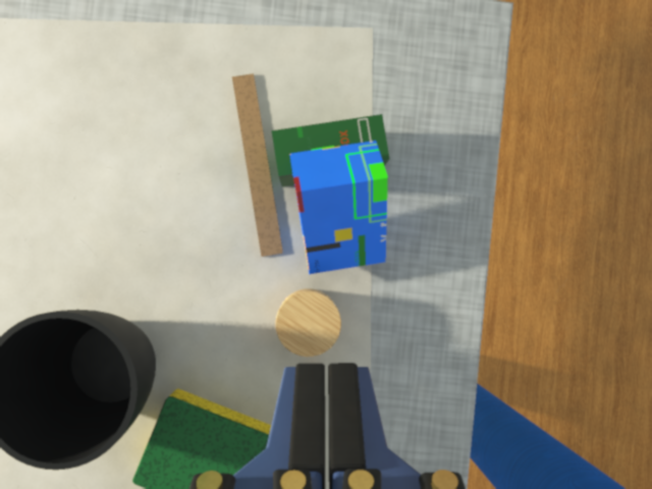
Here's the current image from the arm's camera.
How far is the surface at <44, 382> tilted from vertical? Roughly 12 deg.
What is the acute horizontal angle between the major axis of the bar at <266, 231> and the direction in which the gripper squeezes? Roughly 81 deg.
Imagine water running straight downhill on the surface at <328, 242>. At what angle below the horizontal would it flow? Roughly 51 deg.
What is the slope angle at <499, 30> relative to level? Roughly 0 deg.
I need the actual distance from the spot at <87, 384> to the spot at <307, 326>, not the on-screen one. Roughly 163 millimetres.
